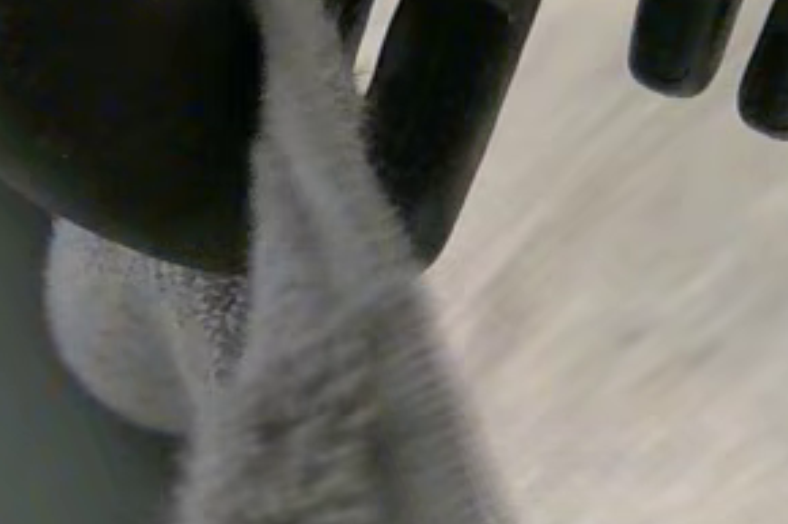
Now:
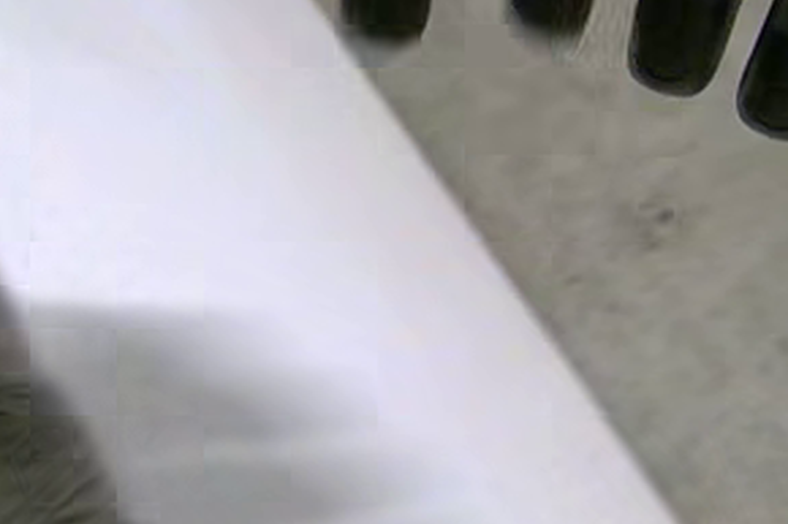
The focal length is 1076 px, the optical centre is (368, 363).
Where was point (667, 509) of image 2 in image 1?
out of view
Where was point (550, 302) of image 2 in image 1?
out of view
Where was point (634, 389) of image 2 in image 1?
out of view
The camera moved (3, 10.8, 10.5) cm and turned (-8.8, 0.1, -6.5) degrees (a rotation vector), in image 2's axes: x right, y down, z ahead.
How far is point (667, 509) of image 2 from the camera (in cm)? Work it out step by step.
Match in image 1: out of view, so can't triangulate
Depth by eye ≈ 49.3 cm
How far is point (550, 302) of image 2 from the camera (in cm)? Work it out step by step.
Match in image 1: out of view, so can't triangulate
Depth by eye ≈ 52.3 cm
